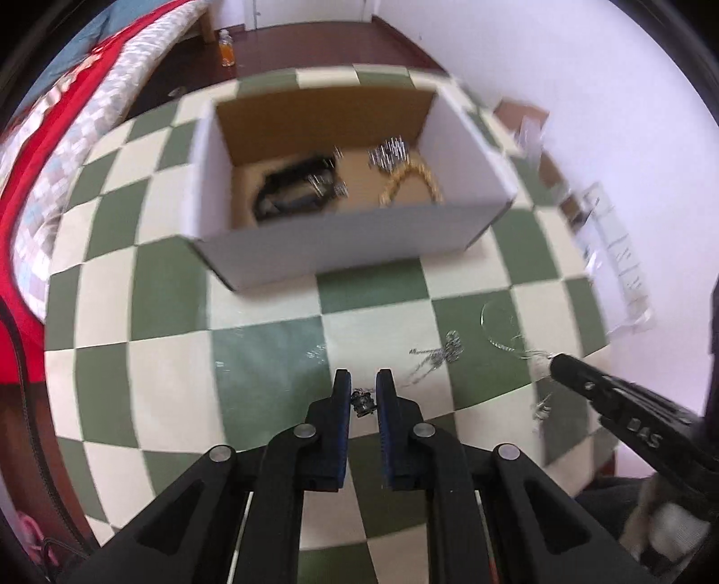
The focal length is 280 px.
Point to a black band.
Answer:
(292, 193)

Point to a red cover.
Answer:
(54, 117)

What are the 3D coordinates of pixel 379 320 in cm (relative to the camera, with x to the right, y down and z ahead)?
(1.2, 1.0, 17.8)

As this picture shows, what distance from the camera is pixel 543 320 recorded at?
0.648ft

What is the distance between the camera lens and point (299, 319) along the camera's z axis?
0.171 m

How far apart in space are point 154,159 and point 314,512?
336mm

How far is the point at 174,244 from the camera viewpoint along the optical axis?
17.2cm

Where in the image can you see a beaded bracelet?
(411, 184)

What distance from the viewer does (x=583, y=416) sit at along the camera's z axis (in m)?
0.180

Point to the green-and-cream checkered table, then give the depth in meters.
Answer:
[170, 387], 0.145 meters

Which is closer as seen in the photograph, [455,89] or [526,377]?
[526,377]

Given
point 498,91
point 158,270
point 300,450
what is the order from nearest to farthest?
point 300,450 < point 158,270 < point 498,91

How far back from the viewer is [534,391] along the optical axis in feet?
0.588

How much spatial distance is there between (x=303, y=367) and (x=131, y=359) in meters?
0.131

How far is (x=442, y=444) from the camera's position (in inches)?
2.56

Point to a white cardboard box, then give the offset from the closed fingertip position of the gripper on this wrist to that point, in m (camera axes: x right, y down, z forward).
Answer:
(341, 245), offset (-0.010, -0.068, 0.019)

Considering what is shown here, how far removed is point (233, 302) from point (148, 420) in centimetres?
10.8

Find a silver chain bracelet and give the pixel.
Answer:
[431,357]

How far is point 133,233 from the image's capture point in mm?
168

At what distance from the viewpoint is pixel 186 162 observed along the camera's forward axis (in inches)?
7.58

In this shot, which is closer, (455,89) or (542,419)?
(542,419)

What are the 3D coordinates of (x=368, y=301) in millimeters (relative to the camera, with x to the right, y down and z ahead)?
(5, -3, 181)

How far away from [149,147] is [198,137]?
16.8 cm
